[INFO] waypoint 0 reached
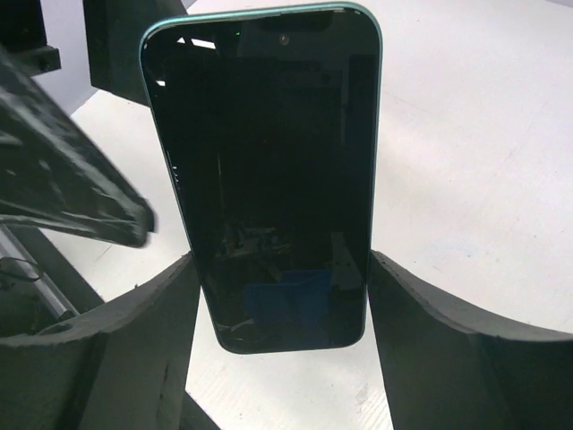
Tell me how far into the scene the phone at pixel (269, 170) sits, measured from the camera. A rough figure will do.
About 0.12 metres
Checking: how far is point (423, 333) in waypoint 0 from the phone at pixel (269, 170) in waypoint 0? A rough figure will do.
About 0.07 metres
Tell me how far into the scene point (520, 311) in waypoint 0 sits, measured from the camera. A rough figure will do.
About 0.34 metres
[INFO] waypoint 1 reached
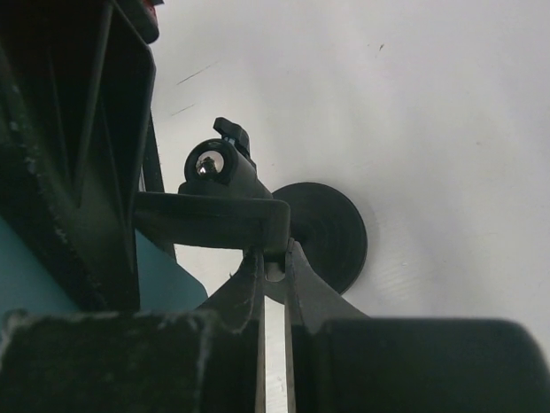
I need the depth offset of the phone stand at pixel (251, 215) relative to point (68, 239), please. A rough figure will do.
About 0.06 metres
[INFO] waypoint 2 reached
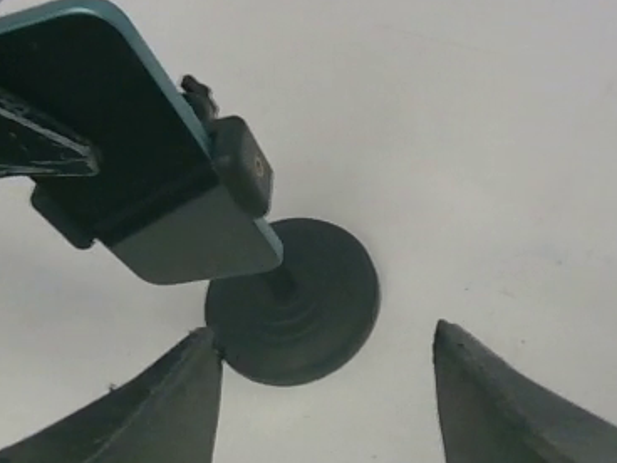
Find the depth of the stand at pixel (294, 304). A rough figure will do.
About 0.39 metres
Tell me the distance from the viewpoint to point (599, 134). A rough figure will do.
About 0.42 metres
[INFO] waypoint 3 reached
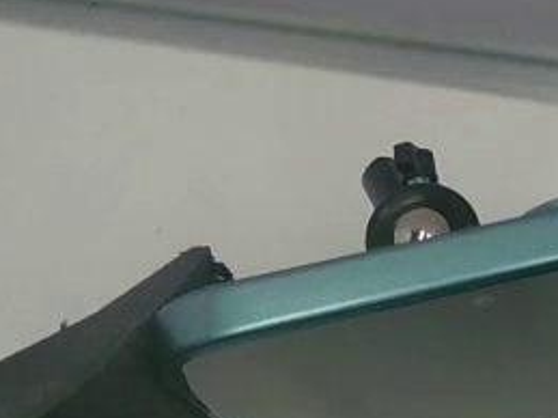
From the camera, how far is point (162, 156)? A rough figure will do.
About 0.48 metres
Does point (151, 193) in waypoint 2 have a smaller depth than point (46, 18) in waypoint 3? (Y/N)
Y
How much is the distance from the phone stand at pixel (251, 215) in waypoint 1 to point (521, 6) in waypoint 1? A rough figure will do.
About 0.34 metres
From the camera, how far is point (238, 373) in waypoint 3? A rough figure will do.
About 0.13 metres
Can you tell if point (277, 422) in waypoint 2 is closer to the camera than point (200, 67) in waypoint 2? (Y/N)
Y
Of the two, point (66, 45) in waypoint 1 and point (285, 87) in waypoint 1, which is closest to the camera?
Point (66, 45) in waypoint 1
